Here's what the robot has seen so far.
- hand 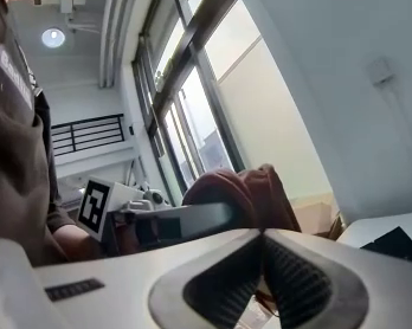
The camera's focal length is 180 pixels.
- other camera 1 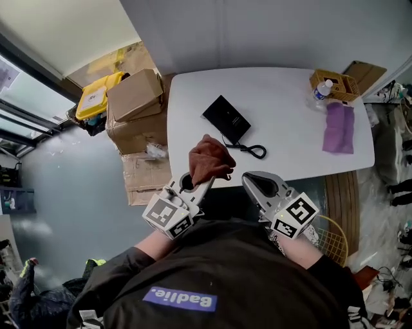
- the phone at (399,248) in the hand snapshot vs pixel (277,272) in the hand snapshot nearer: pixel (277,272) in the hand snapshot
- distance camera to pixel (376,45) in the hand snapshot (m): 0.328
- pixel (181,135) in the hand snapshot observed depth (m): 2.415
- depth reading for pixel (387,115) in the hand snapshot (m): 0.377
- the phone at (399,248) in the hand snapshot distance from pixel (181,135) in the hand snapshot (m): 2.381
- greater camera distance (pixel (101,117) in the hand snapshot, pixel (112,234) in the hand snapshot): pixel (101,117) in the hand snapshot
